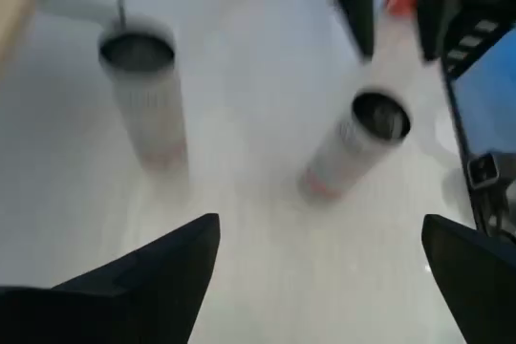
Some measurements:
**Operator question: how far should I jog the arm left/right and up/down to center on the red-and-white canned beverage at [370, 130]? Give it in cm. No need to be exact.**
6 to the right / 0 up

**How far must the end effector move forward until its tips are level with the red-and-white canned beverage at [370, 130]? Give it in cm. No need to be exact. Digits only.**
15

